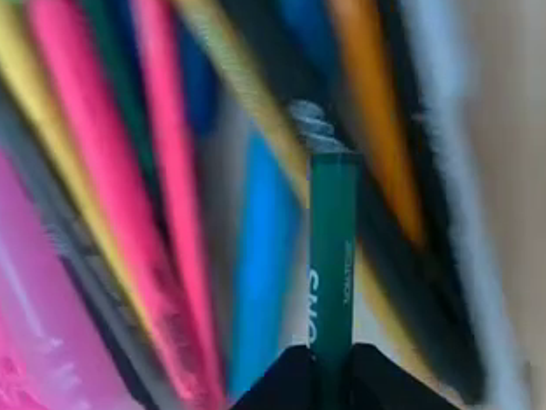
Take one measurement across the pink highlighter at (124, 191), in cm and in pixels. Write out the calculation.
Actual size ≈ 1.2 cm
Edges: (100, 201), (142, 185)
Size in pixels = √((142 − 100)² + (201 − 185)²) = 45 px
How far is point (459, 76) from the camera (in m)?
0.125
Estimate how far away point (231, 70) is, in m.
0.121
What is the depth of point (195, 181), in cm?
14.6
